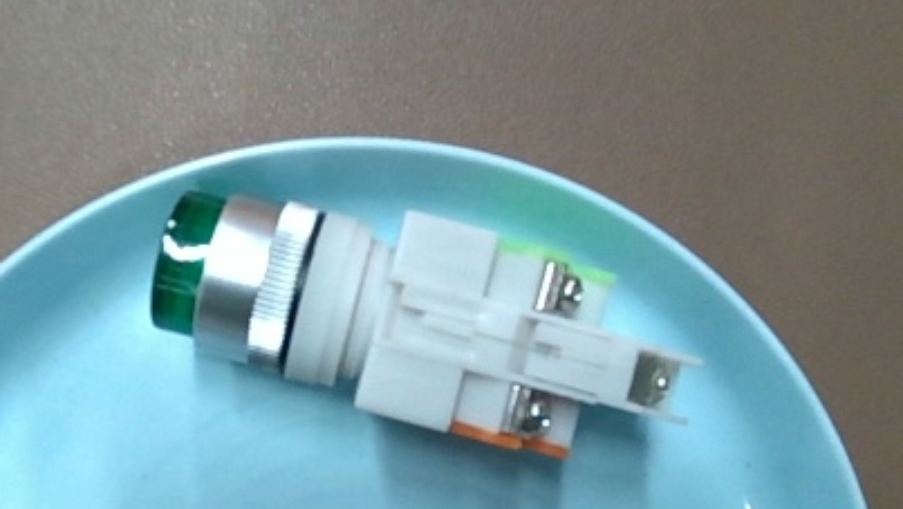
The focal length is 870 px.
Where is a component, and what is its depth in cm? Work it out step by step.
Location: (462, 330)
Edges: (161, 246), (673, 388)
Size in pixels = sqrt((673 - 161)^2 + (388 - 246)^2) = 531 px
Actual size ≈ 8.2 cm
Depth = focal length * actual size / size in pixels = 870 * 8.2 / 531 = 13.4 cm
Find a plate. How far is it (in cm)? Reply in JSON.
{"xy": [63, 483], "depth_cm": 15.9}
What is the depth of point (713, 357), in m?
0.151
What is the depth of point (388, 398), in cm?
12.8
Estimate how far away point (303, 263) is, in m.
0.133
